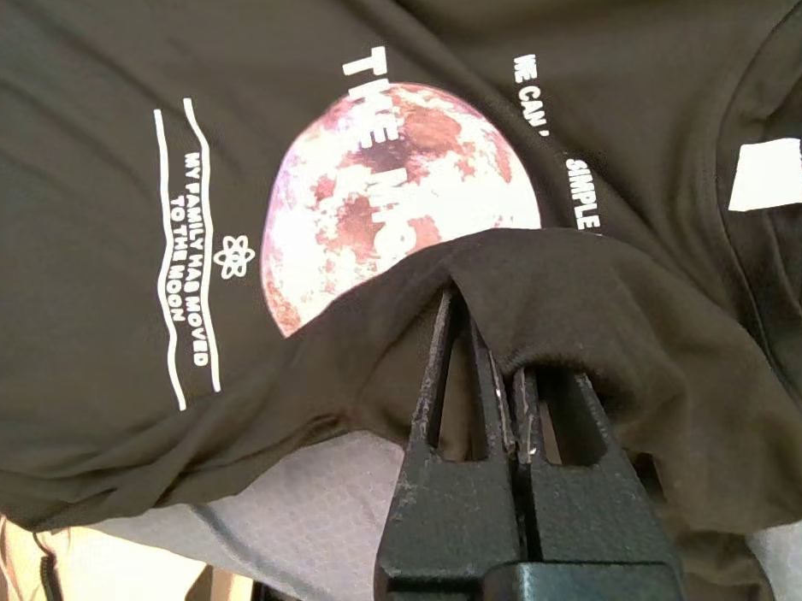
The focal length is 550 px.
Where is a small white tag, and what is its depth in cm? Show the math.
Pixel: (772, 185)
Endpoints: (765, 143), (772, 207)
Span in the image = √((772 − 765)² + (207 − 143)²) = 64 px
Real span ≈ 2.4 cm
Depth = focal length × real span ÷ span in the image = 550 × 2.4 ÷ 64 = 20.6 cm
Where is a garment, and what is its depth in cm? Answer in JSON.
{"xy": [198, 204], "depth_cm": 28.6}
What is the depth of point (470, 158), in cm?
23.5
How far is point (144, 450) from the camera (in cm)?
26.7
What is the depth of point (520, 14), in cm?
22.7
